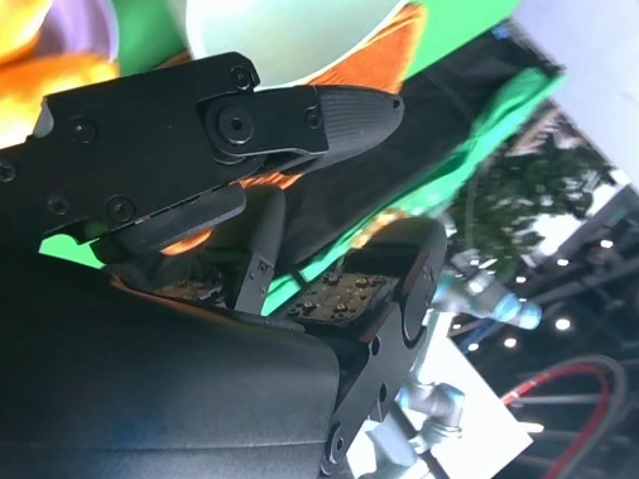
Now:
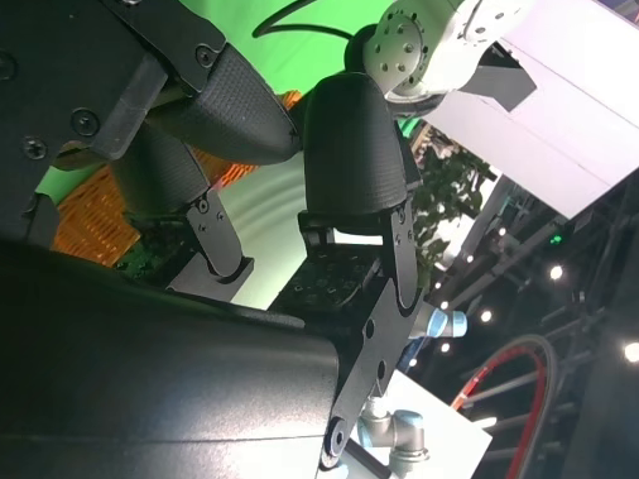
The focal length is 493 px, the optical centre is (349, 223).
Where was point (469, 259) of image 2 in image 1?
[561, 262]
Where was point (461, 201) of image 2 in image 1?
[568, 199]
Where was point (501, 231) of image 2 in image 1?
[605, 243]
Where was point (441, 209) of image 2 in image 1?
[546, 202]
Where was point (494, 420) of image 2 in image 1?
[540, 427]
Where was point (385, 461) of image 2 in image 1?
[418, 427]
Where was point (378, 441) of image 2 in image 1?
[415, 405]
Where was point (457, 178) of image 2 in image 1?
[571, 175]
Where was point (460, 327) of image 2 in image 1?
[530, 320]
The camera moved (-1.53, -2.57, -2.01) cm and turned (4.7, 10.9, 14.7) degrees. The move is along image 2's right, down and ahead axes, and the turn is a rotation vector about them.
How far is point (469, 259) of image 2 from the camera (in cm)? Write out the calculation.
In image 1: (561, 262)
Lens distortion: small
Without the rotation = (561, 262) rotated by (-4.7, -10.9, -14.7) degrees = (467, 258)
Disparity in x = 467 - 469 = -2 px, too small to triangulate
Depth by eye: about 606.4 cm
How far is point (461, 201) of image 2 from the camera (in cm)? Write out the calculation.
In image 1: (568, 199)
Lens distortion: small
Without the rotation = (568, 199) rotated by (-4.7, -10.9, -14.7) degrees = (456, 200)
Disparity in x = 456 - 461 = -5 px, too small to triangulate
Depth by eye: about 463.8 cm
